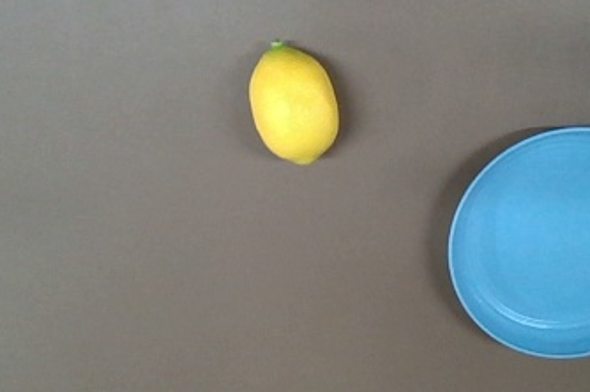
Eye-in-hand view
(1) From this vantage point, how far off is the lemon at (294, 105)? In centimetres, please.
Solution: 48.7 centimetres
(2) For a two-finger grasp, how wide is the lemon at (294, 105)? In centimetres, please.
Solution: 6.1 centimetres
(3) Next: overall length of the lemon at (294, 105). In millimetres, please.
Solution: 92 millimetres
